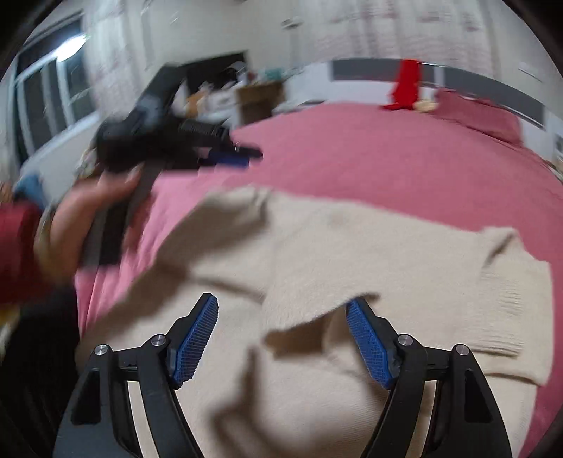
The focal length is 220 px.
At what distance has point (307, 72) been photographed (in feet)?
4.901

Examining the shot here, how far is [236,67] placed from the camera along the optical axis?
1570 mm

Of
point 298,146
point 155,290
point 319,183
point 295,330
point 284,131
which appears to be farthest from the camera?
point 284,131

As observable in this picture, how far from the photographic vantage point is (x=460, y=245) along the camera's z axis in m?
0.143

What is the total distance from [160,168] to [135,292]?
122 millimetres

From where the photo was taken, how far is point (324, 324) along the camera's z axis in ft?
0.402

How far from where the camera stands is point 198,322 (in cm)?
8.3

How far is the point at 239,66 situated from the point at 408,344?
2.342m

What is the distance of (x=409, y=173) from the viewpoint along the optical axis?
10.31 inches

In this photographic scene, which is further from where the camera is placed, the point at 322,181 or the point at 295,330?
the point at 322,181

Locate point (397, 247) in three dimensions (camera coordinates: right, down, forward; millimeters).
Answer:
(88, 5, 155)

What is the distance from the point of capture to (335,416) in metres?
0.081

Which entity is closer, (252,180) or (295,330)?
(295,330)

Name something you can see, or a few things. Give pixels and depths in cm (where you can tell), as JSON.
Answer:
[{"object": "cream knit sweater", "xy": [352, 254]}, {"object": "pink bedspread", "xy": [404, 151], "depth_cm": 33.6}]

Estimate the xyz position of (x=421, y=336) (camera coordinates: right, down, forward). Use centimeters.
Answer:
(8.0, 5.6, 10.1)

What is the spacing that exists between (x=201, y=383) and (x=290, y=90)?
2222 mm

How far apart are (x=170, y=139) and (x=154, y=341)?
14.5 cm

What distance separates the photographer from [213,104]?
160.8 cm
